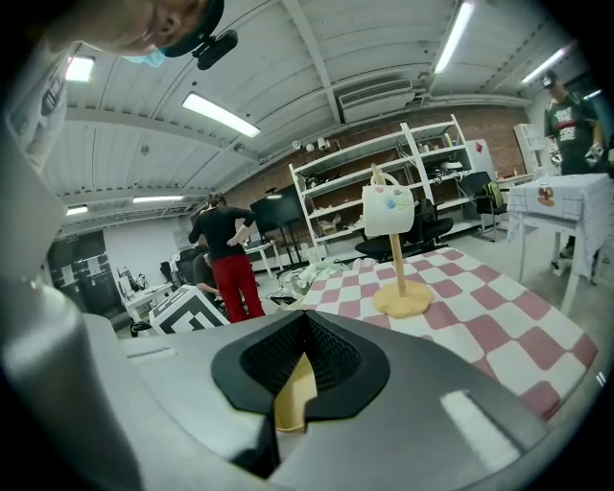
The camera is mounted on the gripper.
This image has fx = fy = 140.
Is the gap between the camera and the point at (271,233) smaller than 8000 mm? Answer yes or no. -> Yes
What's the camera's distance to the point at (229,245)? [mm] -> 1196 mm from the camera.
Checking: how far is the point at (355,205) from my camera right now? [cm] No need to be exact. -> Maybe 260 cm.
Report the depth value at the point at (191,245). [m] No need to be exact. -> Approximately 4.46 m.
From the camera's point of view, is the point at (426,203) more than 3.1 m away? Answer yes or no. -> No
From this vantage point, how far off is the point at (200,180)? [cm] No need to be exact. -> Its depth is about 313 cm.
